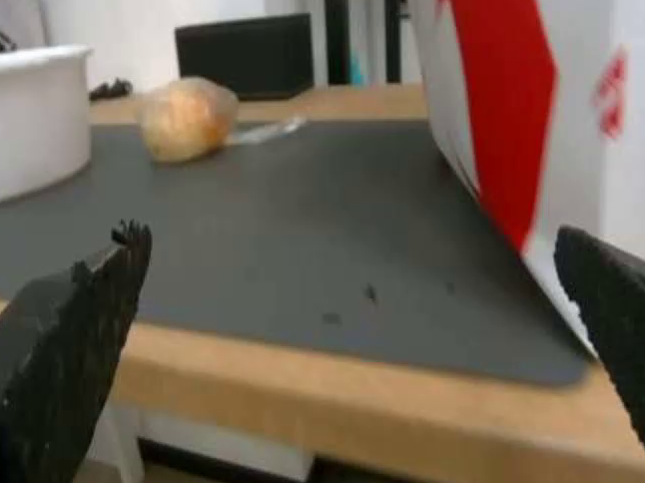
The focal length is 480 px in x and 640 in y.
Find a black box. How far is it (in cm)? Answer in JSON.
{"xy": [246, 54], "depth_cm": 76.8}
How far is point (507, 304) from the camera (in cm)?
24.9
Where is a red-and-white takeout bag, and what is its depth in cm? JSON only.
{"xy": [612, 74], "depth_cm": 17.4}
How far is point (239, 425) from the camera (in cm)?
23.0
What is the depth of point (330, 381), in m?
0.219
